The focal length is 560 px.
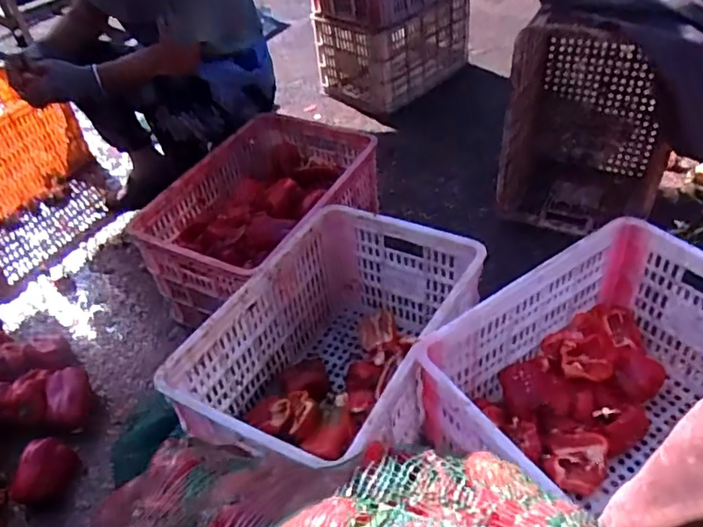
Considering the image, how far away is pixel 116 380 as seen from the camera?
123.4 cm

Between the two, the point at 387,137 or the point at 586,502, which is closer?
the point at 586,502

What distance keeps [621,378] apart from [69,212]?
1.546m

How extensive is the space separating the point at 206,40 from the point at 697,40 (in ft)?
3.284

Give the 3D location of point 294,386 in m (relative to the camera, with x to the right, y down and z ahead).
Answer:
(-0.115, 0.250, 1.148)

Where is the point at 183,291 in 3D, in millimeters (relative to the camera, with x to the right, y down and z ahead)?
(-362, 61, 1216)

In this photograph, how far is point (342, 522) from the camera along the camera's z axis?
477 millimetres

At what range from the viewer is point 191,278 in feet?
3.810

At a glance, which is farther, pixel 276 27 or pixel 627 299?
pixel 276 27

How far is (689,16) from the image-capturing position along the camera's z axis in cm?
106.3

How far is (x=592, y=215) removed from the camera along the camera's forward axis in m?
1.437

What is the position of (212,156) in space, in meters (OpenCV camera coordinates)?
(-0.326, -0.252, 1.328)

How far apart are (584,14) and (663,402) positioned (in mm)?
782

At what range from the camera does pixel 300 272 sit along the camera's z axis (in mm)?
1140

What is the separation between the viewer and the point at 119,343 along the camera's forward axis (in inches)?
51.17

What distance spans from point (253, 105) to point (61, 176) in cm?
73.4

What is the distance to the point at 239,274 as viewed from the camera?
1032mm

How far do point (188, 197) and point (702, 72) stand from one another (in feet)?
3.550

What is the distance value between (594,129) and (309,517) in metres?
1.382

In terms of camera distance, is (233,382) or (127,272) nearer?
(233,382)

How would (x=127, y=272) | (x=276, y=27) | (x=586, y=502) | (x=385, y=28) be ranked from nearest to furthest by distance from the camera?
(x=586, y=502), (x=127, y=272), (x=385, y=28), (x=276, y=27)

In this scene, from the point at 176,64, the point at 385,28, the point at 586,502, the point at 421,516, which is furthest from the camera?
the point at 385,28

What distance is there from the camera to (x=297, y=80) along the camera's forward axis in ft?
7.005
